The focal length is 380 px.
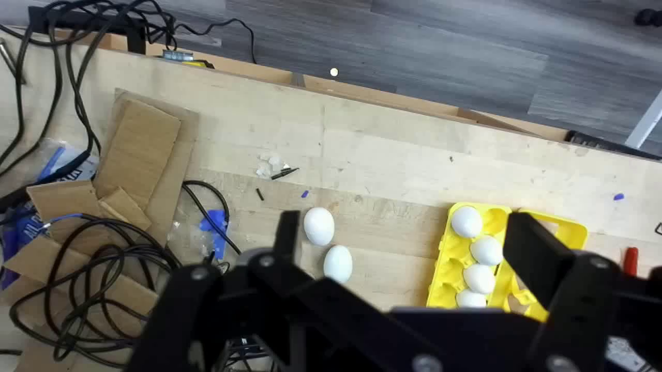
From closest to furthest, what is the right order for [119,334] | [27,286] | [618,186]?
[27,286], [119,334], [618,186]

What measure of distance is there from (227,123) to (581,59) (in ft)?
5.08

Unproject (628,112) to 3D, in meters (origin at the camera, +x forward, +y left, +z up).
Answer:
(1.599, -1.243, 0.314)

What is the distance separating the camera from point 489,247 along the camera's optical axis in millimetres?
584

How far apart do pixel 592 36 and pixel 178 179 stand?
5.412ft

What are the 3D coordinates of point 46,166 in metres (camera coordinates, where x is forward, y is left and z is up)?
(0.509, 0.385, 0.028)

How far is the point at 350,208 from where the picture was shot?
59.2 centimetres

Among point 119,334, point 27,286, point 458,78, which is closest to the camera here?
point 27,286

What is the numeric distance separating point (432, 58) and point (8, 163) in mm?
1324

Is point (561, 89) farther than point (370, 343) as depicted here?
Yes

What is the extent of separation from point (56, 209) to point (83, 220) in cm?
3.3

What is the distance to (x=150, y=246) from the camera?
543 millimetres

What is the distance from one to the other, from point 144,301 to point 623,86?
73.55 inches

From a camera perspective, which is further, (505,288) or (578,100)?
(578,100)

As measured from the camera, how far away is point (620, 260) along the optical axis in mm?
677

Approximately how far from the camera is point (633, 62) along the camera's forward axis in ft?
5.01

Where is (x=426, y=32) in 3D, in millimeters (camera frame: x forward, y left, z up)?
(1414, -347, 578)

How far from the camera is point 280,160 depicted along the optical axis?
0.56m

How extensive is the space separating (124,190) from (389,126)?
378mm

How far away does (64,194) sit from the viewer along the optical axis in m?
0.49

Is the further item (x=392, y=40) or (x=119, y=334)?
(x=392, y=40)

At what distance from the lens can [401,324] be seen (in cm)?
8.0

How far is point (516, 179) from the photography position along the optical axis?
60.1 cm
